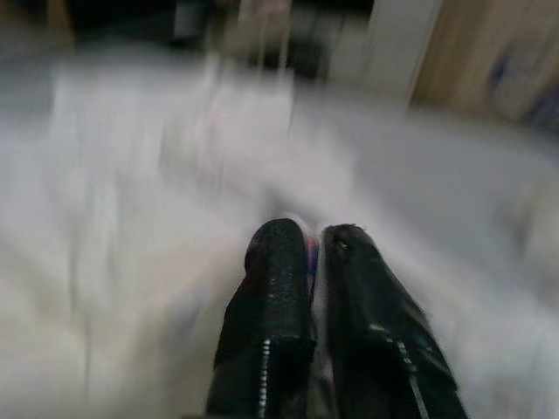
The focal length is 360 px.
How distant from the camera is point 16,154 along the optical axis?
351mm

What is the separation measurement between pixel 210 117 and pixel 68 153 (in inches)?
6.67

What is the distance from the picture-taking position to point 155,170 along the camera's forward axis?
34.2 centimetres

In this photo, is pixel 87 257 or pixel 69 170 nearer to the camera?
pixel 87 257

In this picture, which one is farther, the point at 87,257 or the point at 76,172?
the point at 76,172

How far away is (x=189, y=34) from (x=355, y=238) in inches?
36.60

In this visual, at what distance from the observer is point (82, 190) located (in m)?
0.304

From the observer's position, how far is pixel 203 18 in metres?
0.880

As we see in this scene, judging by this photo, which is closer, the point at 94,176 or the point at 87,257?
the point at 87,257

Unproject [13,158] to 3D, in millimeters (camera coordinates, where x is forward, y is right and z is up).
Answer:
(345, -262, 51)

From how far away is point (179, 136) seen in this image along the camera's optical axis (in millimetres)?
408

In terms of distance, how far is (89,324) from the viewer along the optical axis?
7.99 inches

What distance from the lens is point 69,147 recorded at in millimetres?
375

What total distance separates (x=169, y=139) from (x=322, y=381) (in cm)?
37.6

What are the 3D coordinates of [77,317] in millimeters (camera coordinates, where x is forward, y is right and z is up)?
(208, -121, -63)

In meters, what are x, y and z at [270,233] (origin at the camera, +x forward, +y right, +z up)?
(0.086, -0.003, -0.006)

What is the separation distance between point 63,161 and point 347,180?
280 millimetres

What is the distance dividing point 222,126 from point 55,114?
0.694 feet

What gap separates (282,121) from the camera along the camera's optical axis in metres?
0.471

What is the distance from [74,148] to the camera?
37.4 centimetres

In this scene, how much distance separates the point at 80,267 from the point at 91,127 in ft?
0.824
